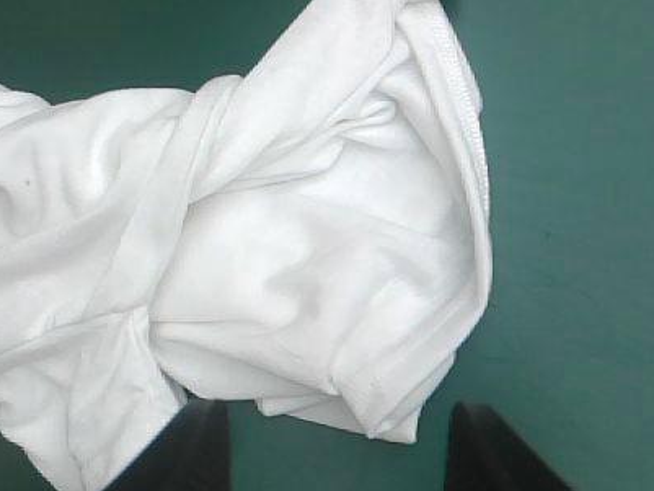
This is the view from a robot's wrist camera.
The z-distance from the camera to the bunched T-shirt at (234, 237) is 13.5 in.
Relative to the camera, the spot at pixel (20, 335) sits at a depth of 13.6 in.
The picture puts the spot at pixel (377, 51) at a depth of 13.6 in.
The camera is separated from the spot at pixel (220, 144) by 13.8 in.
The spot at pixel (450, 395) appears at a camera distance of 12.8 in.
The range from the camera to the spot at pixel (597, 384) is 12.5 in.
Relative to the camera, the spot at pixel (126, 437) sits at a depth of 13.0 in.
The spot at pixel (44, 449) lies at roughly 13.2 in from the camera.
